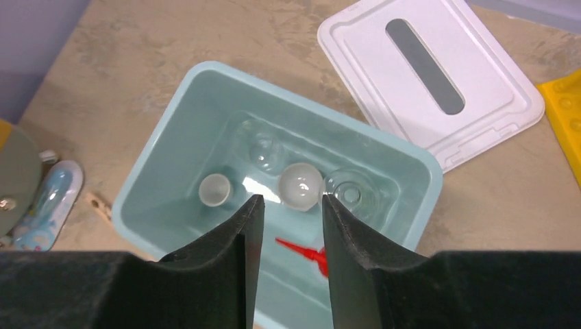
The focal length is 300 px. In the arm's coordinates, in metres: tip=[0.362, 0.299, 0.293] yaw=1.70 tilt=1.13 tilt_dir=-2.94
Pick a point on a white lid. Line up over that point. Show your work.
White lid: pixel (428, 75)
Going straight down, the gripper lands at: (327, 224)
Error right in the image ≈ 0.151 m
Error up in the image ≈ 0.206 m
Image right, in the arm's axes = (cos(yaw), sin(yaw)) = (cos(1.70), sin(1.70)) = (-0.129, 0.992)
Image up, in the arm's axes = (-sin(yaw), cos(yaw)) = (-0.992, -0.129)
Move = error right × image right + error up × image up = 0.151 × (-0.129, 0.992) + 0.206 × (-0.992, -0.129) = (-0.224, 0.123) m
Goal = tip + move = (0.362, 0.299) + (-0.224, 0.123) = (0.138, 0.422) m
Distance to move = √((-0.224)² + 0.123²) = 0.256 m
Already lined up (within 0.02 m)? 0.256 ≥ 0.02, so no
